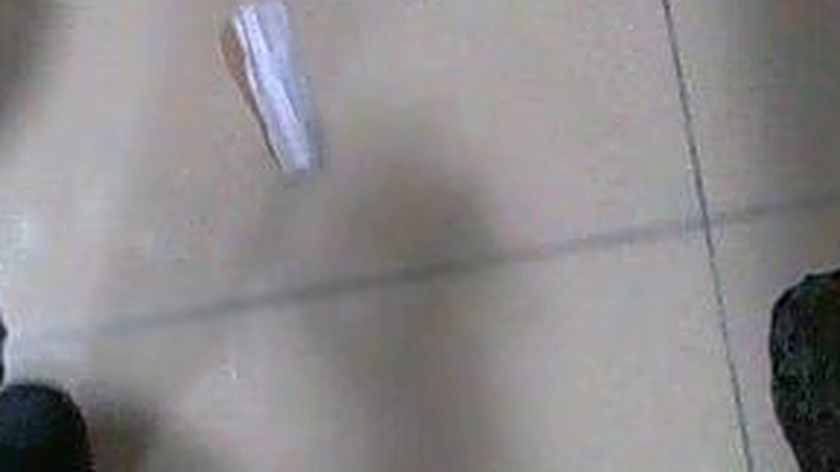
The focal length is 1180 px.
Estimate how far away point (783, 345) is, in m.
0.100
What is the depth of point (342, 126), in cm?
63.8
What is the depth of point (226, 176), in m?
0.629
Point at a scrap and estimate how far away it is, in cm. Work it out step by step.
Location: (272, 80)
Endpoints: (248, 5), (291, 172)
Apparent span = √((291 − 248)² + (172 − 5)²) = 172 px
Real span ≈ 9.1 cm
Distance = focal length × real span / apparent span = 1180 × 9.1 / 172 = 62.4 cm
